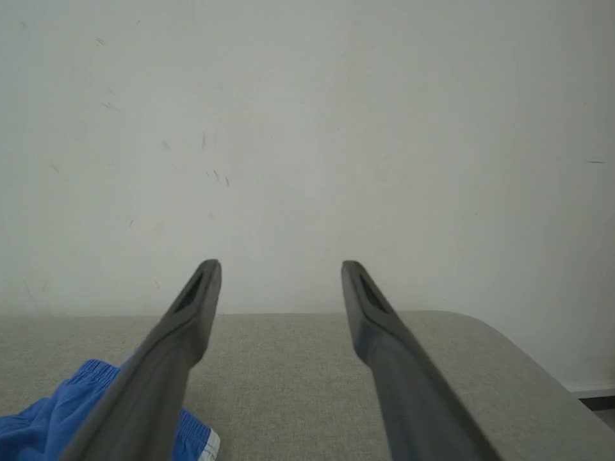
[INFO] the surface at (350,396) z distance from camera: 32.5 centimeters
[INFO] measured depth of the surface at (302,232): 57.7 centimeters
[INFO] 3D distance between the surface at (122,200) and the surface at (350,396): 47.8 centimeters
[INFO] the surface at (384,202) depth: 56.8 centimeters
